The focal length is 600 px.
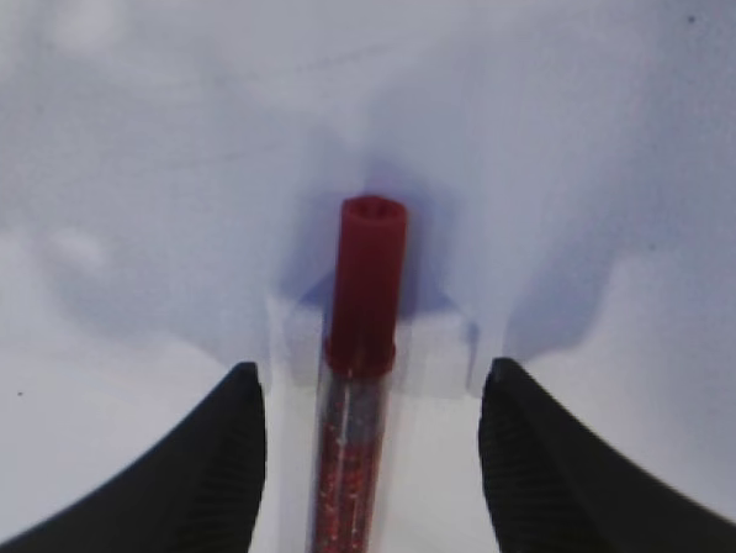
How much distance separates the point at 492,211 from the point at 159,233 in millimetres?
63

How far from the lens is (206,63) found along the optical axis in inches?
3.91

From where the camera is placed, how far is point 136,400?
14.0cm

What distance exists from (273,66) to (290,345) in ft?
0.188

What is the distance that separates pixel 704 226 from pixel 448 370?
56 millimetres

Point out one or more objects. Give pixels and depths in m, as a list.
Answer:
- red glitter colored glue tube (358, 399): 0.117 m

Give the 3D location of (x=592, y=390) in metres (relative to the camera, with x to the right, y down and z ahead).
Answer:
(0.047, 0.024, 0.129)

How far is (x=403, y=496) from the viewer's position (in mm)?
151

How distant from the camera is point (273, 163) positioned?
107mm

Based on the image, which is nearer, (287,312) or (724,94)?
(724,94)

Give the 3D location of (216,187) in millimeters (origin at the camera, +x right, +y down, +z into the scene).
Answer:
(-28, -16, 111)

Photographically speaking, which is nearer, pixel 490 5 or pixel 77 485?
pixel 490 5

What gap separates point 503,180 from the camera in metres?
0.106

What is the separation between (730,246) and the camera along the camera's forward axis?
0.110 meters

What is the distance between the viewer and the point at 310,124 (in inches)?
4.06

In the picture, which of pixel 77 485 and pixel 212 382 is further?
pixel 77 485

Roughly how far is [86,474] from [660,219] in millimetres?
143

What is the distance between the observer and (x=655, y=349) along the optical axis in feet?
0.402
